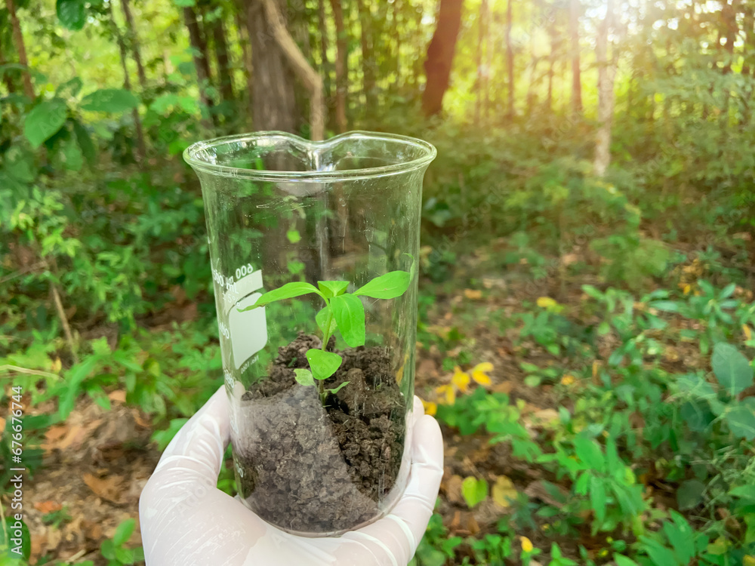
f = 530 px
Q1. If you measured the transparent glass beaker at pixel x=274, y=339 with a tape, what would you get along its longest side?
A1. 15.0 cm

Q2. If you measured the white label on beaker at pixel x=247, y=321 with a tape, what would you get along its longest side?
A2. 3.6 cm

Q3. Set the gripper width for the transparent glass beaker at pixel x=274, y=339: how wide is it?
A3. 7.5 cm

